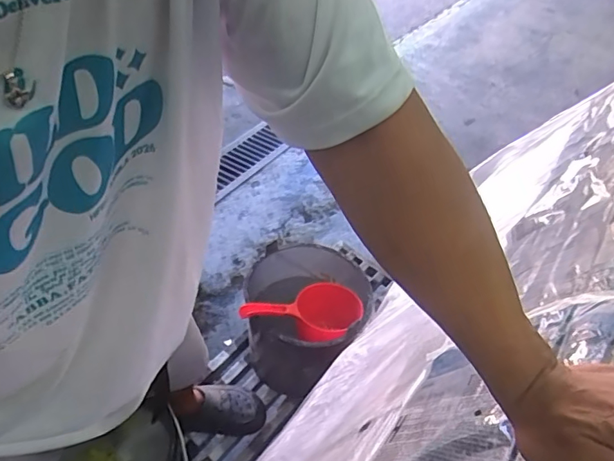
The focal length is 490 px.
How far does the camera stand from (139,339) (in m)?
0.426

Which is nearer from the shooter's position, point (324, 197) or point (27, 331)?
point (27, 331)

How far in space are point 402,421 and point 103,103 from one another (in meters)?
0.426

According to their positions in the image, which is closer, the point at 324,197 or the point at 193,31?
the point at 193,31

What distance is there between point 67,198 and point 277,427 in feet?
3.585

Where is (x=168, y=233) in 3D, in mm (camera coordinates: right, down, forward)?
(-99, 2, 354)

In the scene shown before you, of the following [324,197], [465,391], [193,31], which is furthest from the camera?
[324,197]

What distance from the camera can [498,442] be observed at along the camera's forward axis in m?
0.372

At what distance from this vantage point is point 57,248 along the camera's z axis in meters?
0.286

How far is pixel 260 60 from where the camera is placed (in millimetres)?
301

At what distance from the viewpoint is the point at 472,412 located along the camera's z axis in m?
0.420

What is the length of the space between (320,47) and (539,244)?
0.494m

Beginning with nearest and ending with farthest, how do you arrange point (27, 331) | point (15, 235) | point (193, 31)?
point (15, 235), point (193, 31), point (27, 331)

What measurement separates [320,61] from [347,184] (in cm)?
9.0

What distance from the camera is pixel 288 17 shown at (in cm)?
27.5

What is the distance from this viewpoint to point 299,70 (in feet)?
0.949

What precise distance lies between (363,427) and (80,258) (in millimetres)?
430

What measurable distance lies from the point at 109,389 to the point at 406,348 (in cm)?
42.4

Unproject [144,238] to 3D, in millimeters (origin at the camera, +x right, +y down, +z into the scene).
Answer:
(-117, 6, 356)

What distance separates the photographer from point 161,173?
0.320 m

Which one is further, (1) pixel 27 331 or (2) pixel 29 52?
(1) pixel 27 331

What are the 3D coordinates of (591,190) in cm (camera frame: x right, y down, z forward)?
(37.7, -5.3, 65.6)

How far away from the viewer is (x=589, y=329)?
41.2 cm
